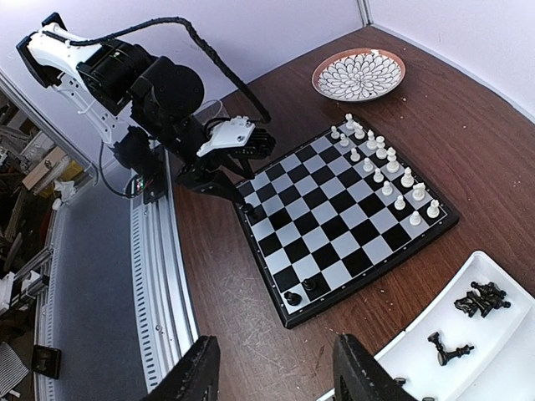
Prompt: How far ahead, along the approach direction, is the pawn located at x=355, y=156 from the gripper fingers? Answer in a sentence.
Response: The approach-axis offset between the TCP and the pawn located at x=355, y=156 is 37.7 centimeters.

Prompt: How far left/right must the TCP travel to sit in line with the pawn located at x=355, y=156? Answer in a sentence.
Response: With respect to the gripper tips, the lateral displacement of the pawn located at x=355, y=156 is 13.4 centimeters to the right.

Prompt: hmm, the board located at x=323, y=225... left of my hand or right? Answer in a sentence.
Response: With respect to the fingers, the board located at x=323, y=225 is located on the right.

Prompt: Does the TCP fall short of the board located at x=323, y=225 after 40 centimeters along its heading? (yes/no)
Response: No.

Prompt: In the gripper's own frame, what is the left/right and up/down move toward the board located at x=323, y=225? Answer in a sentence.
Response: Move the gripper 7.3 centimeters to the right and 11.2 centimeters down.

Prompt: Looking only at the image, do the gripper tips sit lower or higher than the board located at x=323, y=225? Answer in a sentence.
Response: In the image, the gripper tips appear lower than the board located at x=323, y=225.

